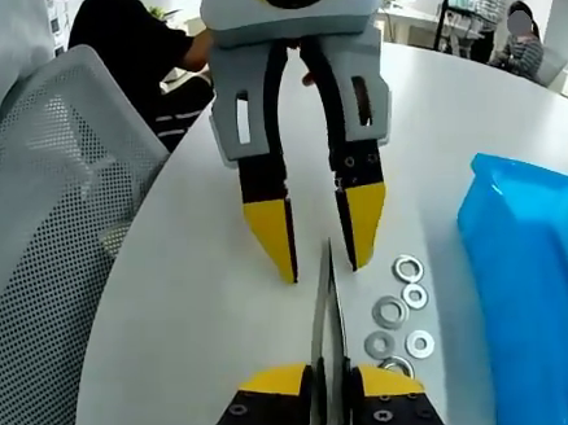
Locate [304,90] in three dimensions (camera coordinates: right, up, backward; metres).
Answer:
(0.021, 0.161, -0.335)

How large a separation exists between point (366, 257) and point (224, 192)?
0.388 feet

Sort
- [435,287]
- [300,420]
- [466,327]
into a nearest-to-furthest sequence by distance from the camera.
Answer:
[300,420]
[466,327]
[435,287]

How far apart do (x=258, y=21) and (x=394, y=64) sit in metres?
0.445

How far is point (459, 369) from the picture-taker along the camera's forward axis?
0.100 m

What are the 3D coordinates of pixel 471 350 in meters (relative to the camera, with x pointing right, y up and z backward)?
(0.097, -0.072, -0.106)

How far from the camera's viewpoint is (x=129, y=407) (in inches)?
4.08

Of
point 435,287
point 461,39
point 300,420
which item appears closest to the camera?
point 300,420

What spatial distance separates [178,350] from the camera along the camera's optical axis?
127 millimetres

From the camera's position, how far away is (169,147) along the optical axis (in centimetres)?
74.3

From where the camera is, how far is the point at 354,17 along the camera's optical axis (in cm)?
9.4

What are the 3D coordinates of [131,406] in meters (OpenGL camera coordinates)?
(-0.090, -0.098, -0.104)

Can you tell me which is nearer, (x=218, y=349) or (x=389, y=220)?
(x=218, y=349)

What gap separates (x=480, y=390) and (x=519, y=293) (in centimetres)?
5.5

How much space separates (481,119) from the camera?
0.278 metres

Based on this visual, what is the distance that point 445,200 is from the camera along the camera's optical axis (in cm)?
18.2

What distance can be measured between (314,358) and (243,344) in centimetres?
3.7

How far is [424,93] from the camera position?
326 mm

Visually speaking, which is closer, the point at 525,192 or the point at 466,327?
the point at 466,327

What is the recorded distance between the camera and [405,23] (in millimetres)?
1592

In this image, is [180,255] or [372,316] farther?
[180,255]

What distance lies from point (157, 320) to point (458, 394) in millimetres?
169

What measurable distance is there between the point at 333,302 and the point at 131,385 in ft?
0.414
